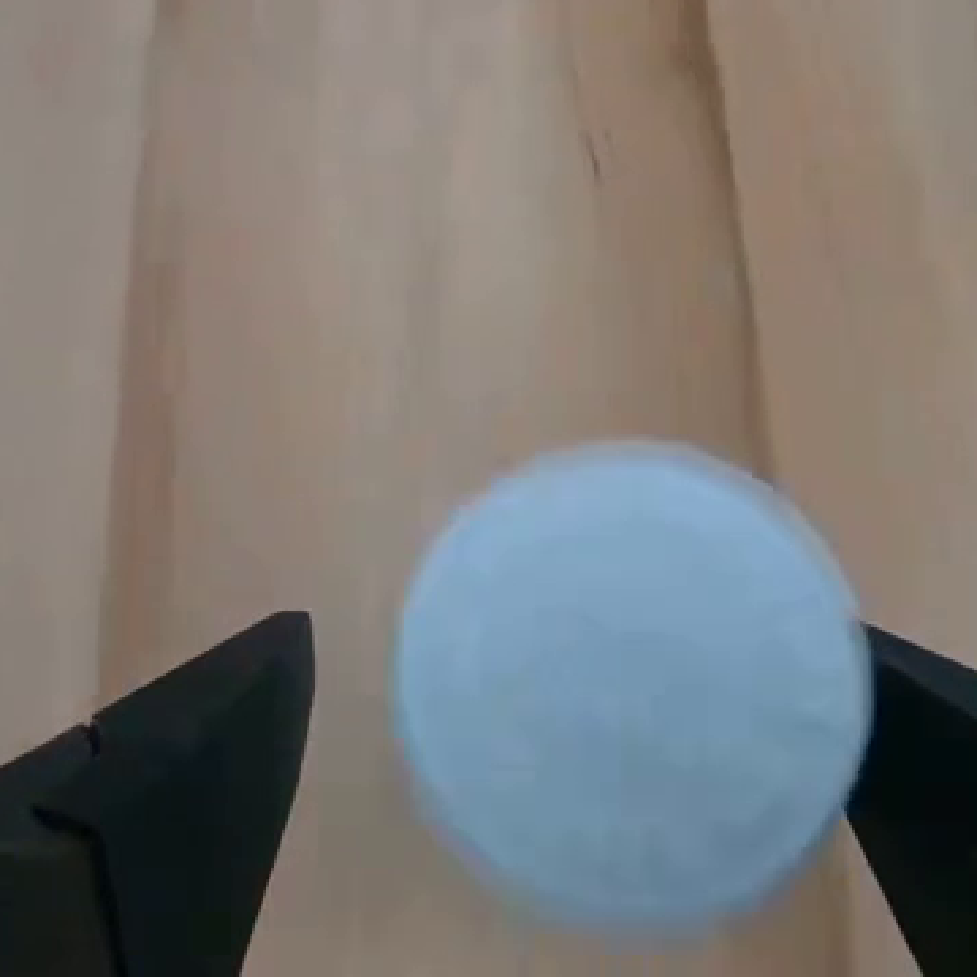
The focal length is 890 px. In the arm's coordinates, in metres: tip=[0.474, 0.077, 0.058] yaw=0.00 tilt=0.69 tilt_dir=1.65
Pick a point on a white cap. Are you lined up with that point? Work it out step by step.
White cap: pixel (628, 677)
Where the gripper would land if it went straight down: (568, 644)
Error right in the picture ≈ 0.004 m
Error up in the picture ≈ -0.008 m
Picture right, in the arm's axes = (cos(yaw), sin(yaw)) = (cos(0.00), sin(0.00)) = (1.000, 0.000)
Picture up, in the arm's axes = (-sin(yaw), cos(yaw)) = (0.000, 1.000)
Move = error right * picture right + error up * picture up = 0.004 * (1.000, 0.000) + (-0.008) * (0.000, 1.000) = (0.004, -0.008) m
Goal = tip + move = (0.474, 0.077) + (0.004, -0.008) = (0.478, 0.069) m
Length of the move = sqrt(0.004^2 + (-0.008)^2) = 0.009 m
Lined up (within 0.02 m)? 0.009 < 0.02, so yes
